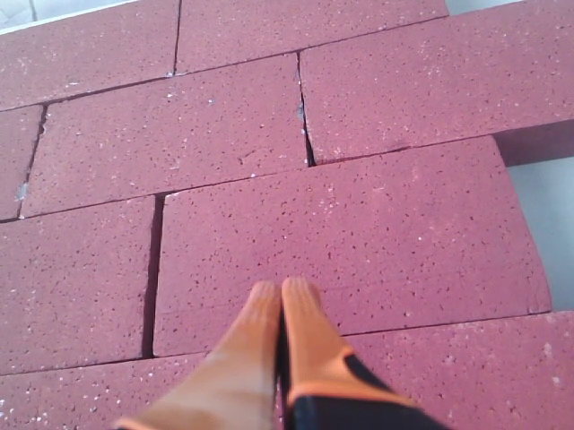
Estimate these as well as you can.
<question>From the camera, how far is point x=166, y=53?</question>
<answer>430 mm</answer>
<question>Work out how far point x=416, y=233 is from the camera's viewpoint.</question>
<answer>281 mm</answer>
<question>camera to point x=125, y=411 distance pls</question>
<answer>271 mm</answer>
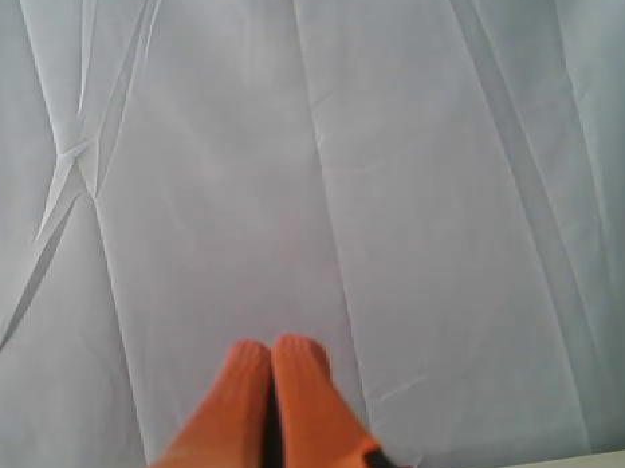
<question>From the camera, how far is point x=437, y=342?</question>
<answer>700 mm</answer>
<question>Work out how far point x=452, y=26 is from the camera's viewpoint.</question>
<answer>645 mm</answer>
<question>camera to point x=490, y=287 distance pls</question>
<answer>690 mm</answer>
